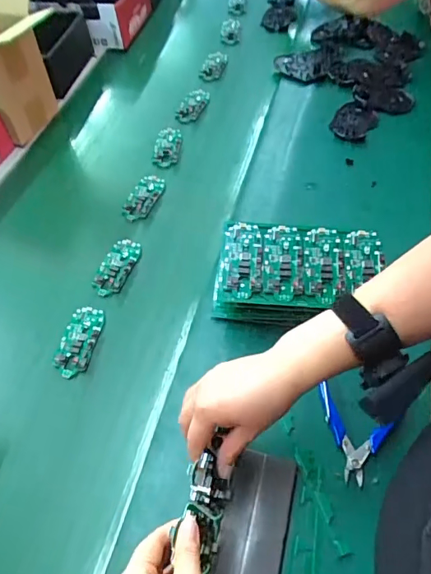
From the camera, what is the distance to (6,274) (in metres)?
0.65

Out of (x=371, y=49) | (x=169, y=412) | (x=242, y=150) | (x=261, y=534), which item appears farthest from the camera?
(x=371, y=49)

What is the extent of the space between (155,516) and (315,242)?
1.158 feet

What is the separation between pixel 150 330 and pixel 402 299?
1.138 feet

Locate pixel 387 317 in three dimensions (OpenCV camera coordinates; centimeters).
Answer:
(13.4, 2.4, 35.8)

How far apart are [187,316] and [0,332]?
0.810ft

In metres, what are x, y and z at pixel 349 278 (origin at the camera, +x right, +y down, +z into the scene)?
(0.156, -0.010, 0.534)

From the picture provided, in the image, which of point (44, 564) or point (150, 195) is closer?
point (44, 564)

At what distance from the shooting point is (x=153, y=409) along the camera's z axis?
1.770ft

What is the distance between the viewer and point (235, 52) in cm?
94.1

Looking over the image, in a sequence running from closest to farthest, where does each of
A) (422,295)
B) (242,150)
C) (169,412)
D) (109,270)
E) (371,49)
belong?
(422,295) < (169,412) < (109,270) < (242,150) < (371,49)

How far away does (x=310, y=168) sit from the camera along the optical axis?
2.459ft

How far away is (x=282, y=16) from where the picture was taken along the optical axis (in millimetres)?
1071

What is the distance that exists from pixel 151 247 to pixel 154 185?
119 mm

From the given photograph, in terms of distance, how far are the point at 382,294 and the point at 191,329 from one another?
11.47 inches

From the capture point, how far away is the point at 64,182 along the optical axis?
0.77 meters

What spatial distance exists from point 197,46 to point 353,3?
314mm

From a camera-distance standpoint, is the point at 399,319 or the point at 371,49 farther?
the point at 371,49

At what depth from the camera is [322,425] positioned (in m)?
0.51

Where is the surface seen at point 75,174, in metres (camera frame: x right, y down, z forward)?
(-0.243, -0.194, 0.793)

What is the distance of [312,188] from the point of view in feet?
2.42

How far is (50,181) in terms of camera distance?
76.9 centimetres

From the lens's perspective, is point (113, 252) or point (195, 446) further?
point (113, 252)
